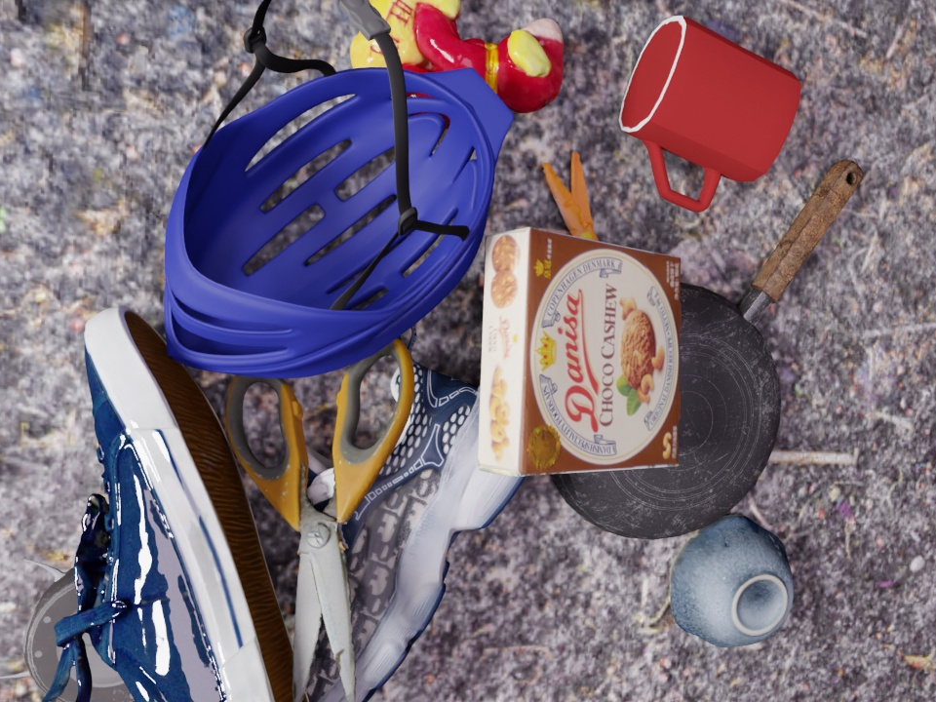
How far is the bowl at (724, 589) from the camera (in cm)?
71.0
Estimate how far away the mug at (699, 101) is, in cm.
63.5
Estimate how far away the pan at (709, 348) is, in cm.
68.4
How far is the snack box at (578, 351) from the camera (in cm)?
56.8
